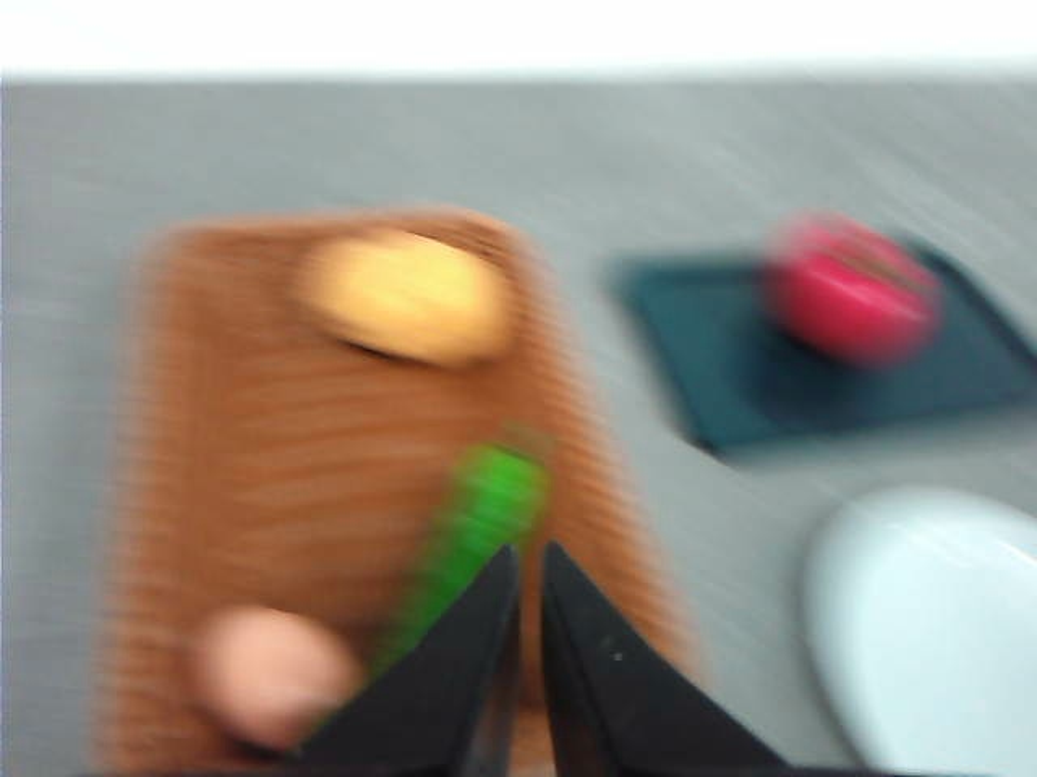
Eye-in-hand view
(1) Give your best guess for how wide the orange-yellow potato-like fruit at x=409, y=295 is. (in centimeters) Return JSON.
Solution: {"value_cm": 6.4}
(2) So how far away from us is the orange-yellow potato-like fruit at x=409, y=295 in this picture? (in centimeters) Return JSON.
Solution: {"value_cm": 37.0}
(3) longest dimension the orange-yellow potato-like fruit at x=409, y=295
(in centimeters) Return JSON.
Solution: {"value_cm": 12.0}
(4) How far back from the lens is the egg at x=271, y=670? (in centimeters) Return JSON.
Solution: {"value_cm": 26.3}
